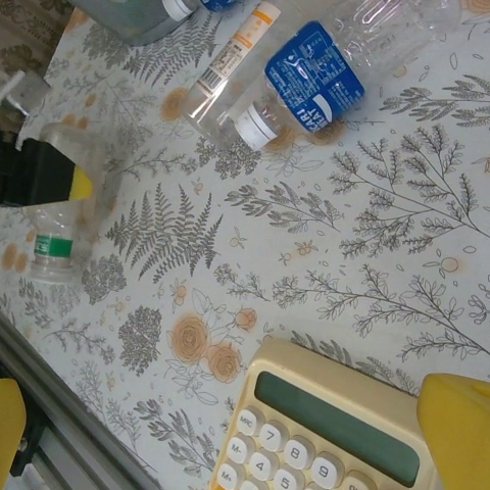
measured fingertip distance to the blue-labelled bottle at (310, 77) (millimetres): 234
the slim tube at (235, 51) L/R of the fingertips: right
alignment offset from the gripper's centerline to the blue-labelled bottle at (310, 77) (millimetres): right 64, up 61
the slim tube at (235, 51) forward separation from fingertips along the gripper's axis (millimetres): 278
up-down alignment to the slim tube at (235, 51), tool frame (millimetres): up 77
